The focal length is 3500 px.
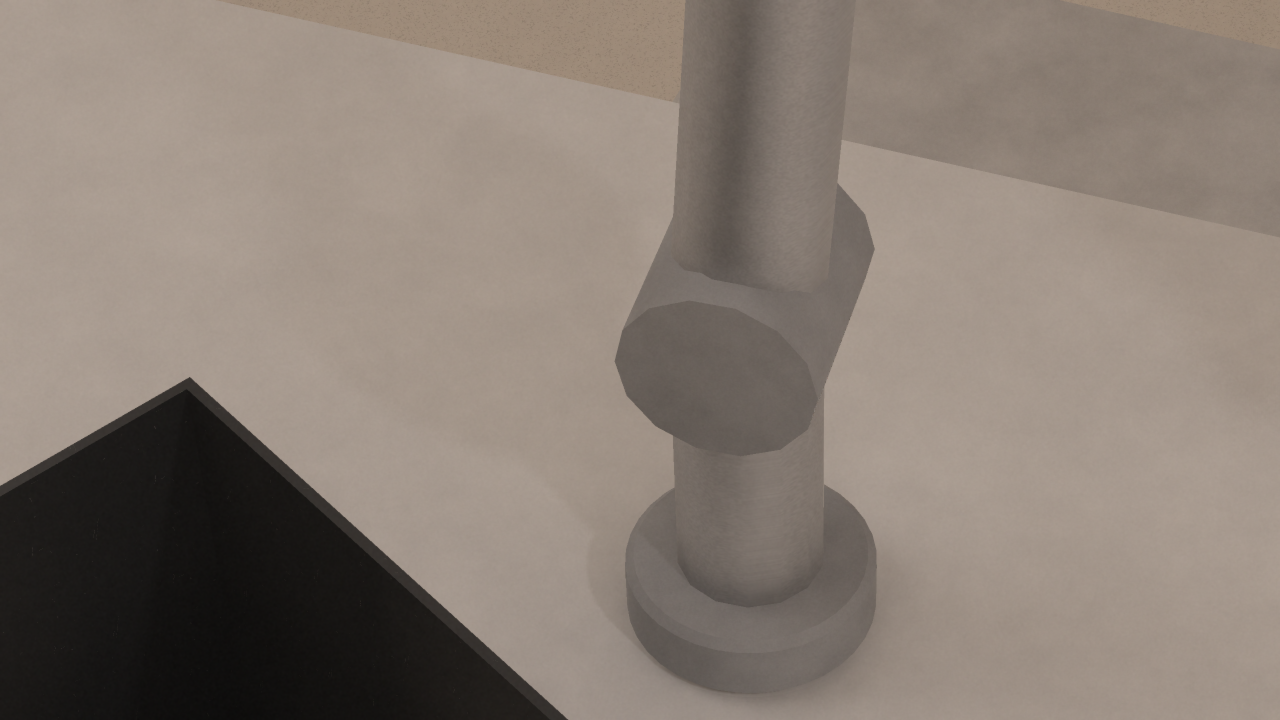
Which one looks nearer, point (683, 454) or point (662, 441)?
point (683, 454)

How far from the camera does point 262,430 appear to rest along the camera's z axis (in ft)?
5.593

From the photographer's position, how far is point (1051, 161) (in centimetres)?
220.4

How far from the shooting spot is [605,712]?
5.149 feet

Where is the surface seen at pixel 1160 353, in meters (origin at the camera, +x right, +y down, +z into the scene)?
(0.256, -0.003, 1.722)

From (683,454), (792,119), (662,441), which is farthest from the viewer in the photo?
(662,441)

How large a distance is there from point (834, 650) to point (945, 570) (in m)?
0.084

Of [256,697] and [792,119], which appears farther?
[256,697]

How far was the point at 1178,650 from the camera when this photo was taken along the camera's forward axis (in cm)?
158.4

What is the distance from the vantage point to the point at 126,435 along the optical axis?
4.589ft

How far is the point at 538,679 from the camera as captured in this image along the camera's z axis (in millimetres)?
1585

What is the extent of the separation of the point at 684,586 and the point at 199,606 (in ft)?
0.737

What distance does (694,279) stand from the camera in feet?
4.699

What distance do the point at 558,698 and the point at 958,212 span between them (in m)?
0.378

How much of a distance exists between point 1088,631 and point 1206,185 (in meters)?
0.650

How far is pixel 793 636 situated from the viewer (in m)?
1.553

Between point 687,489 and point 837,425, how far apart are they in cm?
18.0

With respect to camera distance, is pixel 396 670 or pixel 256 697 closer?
pixel 396 670

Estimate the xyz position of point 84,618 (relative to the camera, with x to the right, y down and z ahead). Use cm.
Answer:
(-22.9, 10.6, 144.2)

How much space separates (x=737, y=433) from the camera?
1468mm

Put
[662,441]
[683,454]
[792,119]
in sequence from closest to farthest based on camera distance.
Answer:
[792,119] → [683,454] → [662,441]

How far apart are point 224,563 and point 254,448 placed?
0.106m

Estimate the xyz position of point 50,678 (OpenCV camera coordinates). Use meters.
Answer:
(-0.244, 0.132, 1.448)
